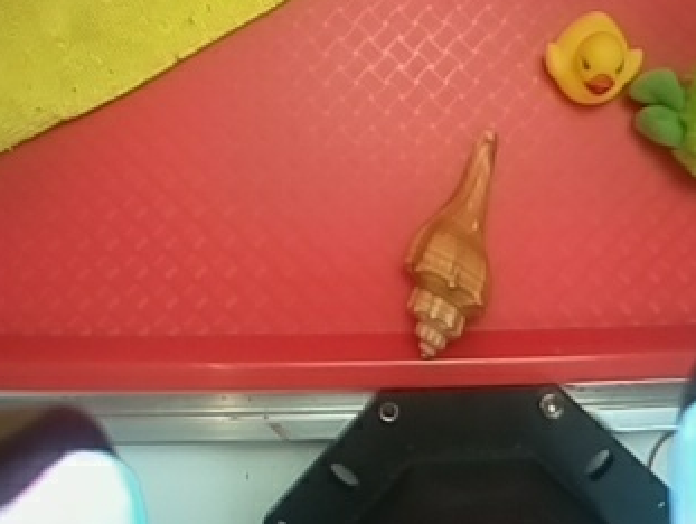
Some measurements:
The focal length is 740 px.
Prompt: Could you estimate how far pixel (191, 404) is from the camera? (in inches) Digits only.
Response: 11.5

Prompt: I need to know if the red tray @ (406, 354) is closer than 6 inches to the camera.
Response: no

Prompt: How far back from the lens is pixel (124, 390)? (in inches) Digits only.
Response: 11.0

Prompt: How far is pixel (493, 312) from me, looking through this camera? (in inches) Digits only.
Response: 10.9

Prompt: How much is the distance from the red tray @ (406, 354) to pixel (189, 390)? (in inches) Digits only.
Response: 3.1

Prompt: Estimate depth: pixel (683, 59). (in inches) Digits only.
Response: 10.7

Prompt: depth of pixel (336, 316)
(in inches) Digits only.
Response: 11.1

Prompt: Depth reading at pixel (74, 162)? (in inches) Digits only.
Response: 11.4

